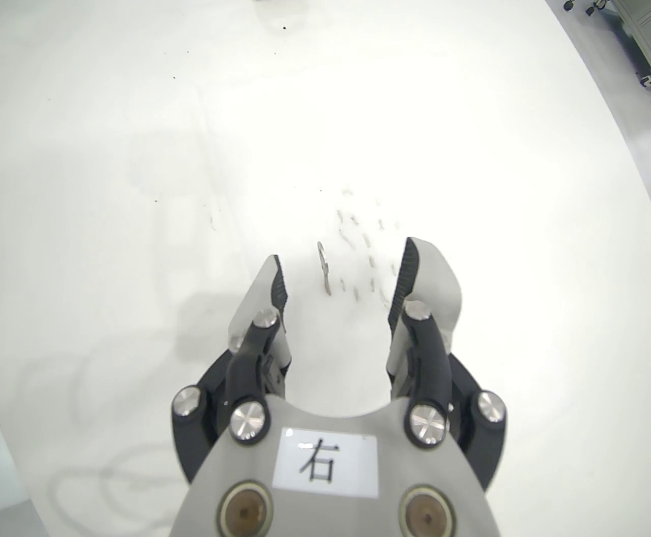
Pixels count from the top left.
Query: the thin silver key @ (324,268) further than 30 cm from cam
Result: nope
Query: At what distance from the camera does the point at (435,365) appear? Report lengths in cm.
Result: about 6.9 cm
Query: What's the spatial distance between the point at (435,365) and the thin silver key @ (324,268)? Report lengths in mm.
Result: about 89 mm
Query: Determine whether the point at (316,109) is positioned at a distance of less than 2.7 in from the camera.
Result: nope
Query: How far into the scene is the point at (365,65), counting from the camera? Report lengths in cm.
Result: about 18.0 cm
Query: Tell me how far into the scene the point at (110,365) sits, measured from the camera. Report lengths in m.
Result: about 0.124 m
